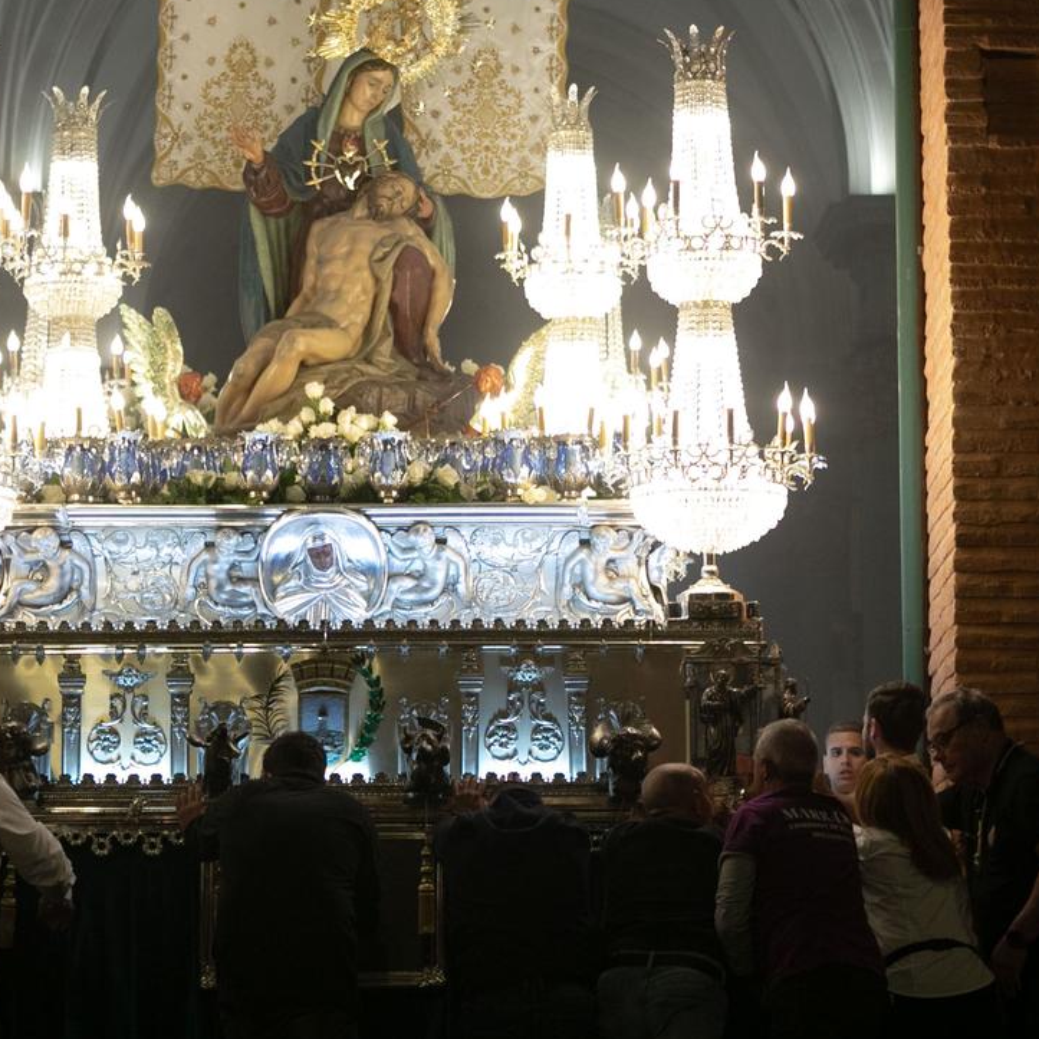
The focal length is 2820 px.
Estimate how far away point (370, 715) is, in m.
9.992
